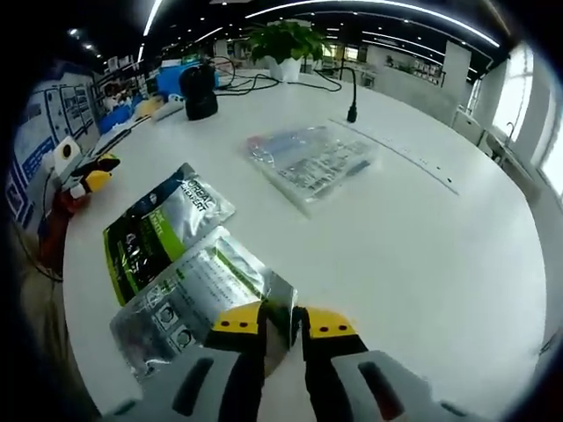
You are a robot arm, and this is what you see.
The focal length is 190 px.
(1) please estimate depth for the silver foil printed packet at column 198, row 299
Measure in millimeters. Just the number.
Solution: 122
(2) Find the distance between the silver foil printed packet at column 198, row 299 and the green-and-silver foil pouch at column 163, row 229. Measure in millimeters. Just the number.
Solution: 86
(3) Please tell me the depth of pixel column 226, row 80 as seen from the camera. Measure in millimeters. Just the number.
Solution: 761
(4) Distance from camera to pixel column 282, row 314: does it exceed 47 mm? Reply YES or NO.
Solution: YES
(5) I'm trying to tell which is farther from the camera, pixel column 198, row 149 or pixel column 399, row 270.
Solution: pixel column 198, row 149
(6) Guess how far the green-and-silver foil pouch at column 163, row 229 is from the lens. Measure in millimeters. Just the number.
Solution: 158
